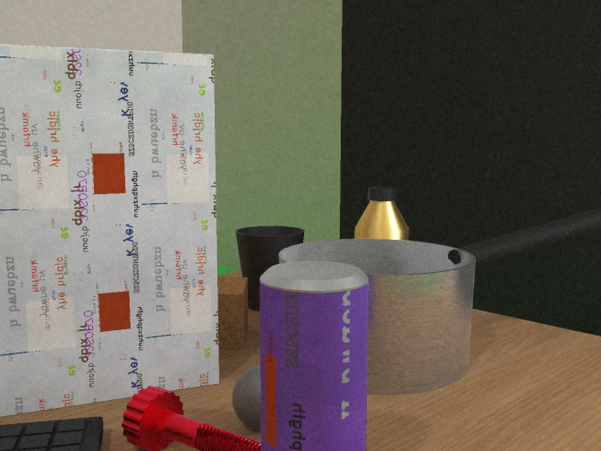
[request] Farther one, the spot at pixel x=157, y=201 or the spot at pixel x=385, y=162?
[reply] the spot at pixel x=385, y=162
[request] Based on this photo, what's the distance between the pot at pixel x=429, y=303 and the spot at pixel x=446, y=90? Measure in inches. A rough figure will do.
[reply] 21 in
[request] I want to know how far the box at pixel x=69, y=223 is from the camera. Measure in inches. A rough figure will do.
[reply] 18 in
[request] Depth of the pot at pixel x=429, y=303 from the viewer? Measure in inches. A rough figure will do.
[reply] 19 in
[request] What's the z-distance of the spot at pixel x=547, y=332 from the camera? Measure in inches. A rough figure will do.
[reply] 26 in
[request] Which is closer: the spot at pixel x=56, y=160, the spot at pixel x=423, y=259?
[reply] the spot at pixel x=56, y=160
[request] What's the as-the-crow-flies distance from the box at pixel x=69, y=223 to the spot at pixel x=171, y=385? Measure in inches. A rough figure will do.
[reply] 6 in
